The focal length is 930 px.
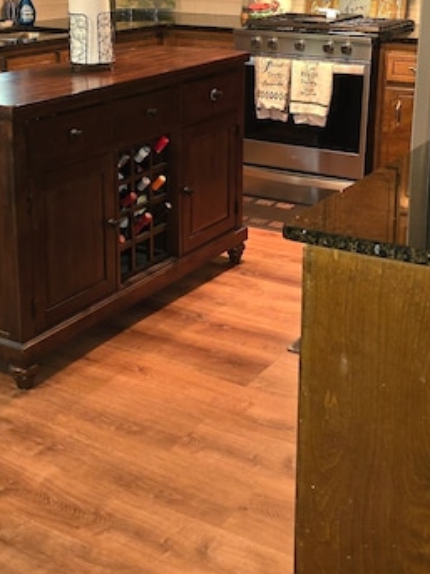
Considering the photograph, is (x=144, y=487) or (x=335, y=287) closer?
(x=335, y=287)

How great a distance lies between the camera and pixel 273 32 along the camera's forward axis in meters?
4.73

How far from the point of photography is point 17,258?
2796 millimetres

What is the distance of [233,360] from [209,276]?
817 millimetres

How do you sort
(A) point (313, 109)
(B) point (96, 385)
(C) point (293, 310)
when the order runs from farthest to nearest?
(A) point (313, 109), (C) point (293, 310), (B) point (96, 385)

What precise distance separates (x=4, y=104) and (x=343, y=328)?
4.86ft

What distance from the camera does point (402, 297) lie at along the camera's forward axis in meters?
1.49

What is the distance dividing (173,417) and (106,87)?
1.06 meters

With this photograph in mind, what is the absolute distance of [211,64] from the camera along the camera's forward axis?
139 inches

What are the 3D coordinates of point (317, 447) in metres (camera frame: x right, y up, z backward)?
(0.17, -0.27, -1.64)

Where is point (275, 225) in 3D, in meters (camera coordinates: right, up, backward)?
(0.30, 0.32, -4.65)

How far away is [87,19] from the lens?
3.21 metres

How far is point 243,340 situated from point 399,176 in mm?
1555

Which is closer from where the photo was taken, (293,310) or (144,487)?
(144,487)

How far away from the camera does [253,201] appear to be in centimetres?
503

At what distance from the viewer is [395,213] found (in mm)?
1608

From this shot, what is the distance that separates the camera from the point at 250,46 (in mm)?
4840

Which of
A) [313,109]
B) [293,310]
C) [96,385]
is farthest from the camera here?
[313,109]

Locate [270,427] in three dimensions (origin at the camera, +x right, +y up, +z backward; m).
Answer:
(0.16, -0.40, -2.76)

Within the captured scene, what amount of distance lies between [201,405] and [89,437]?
37cm

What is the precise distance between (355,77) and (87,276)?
2081 mm

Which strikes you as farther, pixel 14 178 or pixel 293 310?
pixel 293 310

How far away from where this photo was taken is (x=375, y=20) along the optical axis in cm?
491
